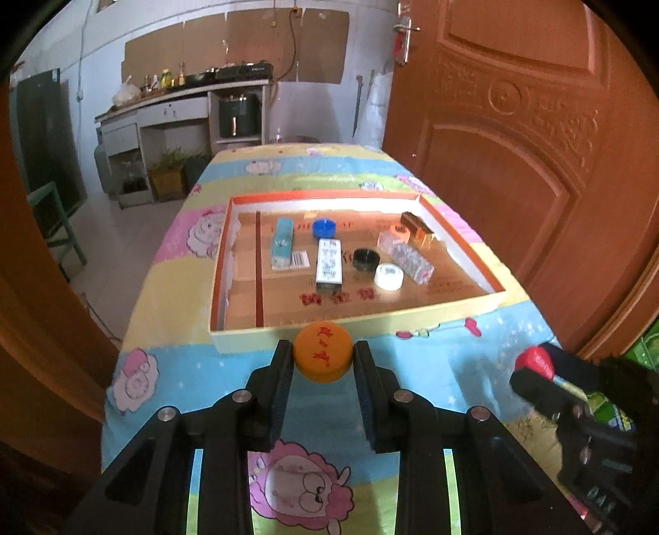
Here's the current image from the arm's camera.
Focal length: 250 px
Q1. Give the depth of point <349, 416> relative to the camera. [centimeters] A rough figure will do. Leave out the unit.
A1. 17

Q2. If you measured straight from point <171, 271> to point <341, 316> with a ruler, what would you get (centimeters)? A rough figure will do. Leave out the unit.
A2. 20

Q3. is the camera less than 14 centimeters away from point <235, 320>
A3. No

